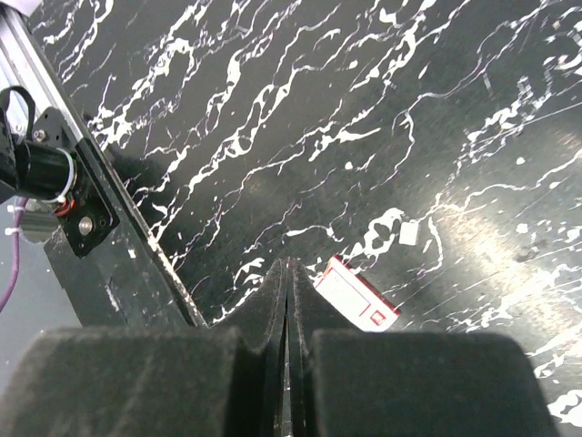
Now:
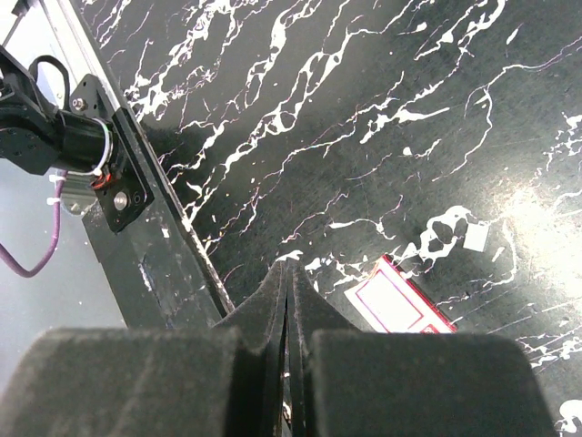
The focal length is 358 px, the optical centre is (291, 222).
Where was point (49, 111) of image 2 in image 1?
[14, 141]
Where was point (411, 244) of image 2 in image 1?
[357, 244]
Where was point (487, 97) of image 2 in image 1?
[408, 120]
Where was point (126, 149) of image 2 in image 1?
[91, 176]
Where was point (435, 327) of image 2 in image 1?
[381, 312]
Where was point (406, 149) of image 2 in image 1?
[348, 164]
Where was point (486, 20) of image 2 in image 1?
[402, 59]
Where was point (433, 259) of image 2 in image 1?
[376, 255]
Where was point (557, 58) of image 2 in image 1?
[457, 88]
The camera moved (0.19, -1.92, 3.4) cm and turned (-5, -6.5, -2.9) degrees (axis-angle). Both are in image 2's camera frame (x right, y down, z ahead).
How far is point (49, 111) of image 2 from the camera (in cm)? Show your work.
Match in image 1: (14, 141)
Lens distortion: small
Without the rotation = (14, 141) rotated by (5, 6.5, 2.9) degrees = (73, 103)
Parallax in x = 73 - 49 = 24 px
Pixels from centre = 73 - 291 = -218 px
Depth = (focal length * move right - pixels from centre * move ahead) / parallax = (358 * 0.19 - (-218) * 3.4) / 24 = (68.02 - (-741.2)) / 24 = 809.22 / 24 = 33.7 cm
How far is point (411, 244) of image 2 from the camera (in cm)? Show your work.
Match in image 1: (357, 244)
Lens distortion: small
Without the rotation = (357, 244) rotated by (5, 6.5, 2.9) degrees = (399, 217)
Parallax in y = 217 - 244 = -27 px
Pixels from centre = 217 - 222 = -5 px
Depth = (focal length * move down - pixels from centre * move ahead) / parallax = (358 * (-1.92) - (-5) * 3.4) / (-27) = (-687.36 - (-17)) / (-27) = -670.36 / (-27) = 24.8 cm
